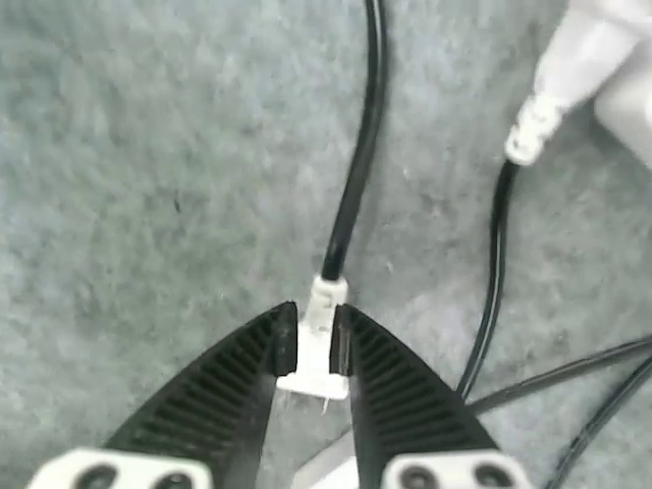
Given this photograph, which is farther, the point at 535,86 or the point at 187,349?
the point at 187,349

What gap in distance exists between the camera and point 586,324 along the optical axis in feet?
0.49

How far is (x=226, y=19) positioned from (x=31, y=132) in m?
0.07

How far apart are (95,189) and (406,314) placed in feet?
0.34

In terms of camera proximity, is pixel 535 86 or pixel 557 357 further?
pixel 557 357

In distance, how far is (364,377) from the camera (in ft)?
0.33

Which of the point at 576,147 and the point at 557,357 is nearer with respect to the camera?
the point at 576,147

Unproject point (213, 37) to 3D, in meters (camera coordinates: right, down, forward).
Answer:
(-0.027, -0.052, 0.118)

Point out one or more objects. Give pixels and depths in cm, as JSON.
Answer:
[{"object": "small white two-prong plug", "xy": [314, 351], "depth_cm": 14.3}]

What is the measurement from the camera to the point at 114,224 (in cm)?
14.2

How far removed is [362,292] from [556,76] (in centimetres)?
8.1

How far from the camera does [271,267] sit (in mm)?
146

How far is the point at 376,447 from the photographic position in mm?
83

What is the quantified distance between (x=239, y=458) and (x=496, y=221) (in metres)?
0.09

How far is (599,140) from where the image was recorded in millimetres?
125

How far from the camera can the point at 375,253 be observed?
14.4 cm

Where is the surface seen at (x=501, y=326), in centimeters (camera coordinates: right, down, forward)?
(5.9, 2.8, 15.2)

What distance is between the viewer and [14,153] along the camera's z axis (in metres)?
0.13
